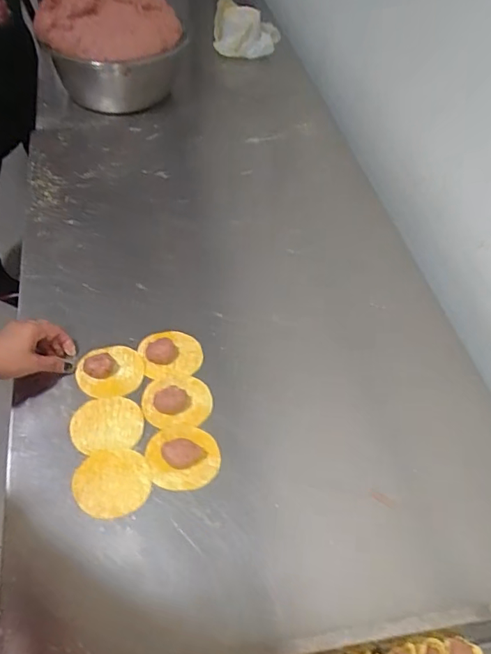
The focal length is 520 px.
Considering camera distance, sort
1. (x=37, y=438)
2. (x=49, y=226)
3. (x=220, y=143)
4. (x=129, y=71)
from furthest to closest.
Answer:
(x=220, y=143), (x=129, y=71), (x=49, y=226), (x=37, y=438)

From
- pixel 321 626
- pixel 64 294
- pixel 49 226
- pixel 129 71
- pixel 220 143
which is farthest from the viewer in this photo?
pixel 220 143

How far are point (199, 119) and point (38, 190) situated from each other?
0.428 metres

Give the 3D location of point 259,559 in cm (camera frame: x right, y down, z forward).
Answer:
(1.5, 23.9, 52.1)

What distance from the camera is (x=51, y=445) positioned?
0.590 m

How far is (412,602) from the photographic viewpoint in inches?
18.89

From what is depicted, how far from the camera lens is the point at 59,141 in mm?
967

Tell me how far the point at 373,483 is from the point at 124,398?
12.36 inches

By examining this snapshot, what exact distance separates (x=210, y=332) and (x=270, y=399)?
0.130m

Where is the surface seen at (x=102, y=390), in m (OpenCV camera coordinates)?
(-0.180, 0.080, 0.638)

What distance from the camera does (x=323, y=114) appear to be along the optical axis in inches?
46.50

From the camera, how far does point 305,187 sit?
104.3 cm

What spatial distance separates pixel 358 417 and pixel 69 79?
0.853 meters

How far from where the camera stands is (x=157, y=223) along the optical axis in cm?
85.3

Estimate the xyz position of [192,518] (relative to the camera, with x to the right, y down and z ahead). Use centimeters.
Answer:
(-5.8, 20.8, 55.0)

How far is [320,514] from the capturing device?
0.563 meters

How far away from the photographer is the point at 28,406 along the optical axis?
0.623 meters

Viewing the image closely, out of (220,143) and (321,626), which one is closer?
(321,626)

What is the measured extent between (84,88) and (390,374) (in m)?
0.796

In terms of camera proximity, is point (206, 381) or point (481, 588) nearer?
point (481, 588)

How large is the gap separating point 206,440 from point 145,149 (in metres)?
0.665

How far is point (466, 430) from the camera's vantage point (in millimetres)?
657

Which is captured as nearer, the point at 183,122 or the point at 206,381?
the point at 206,381
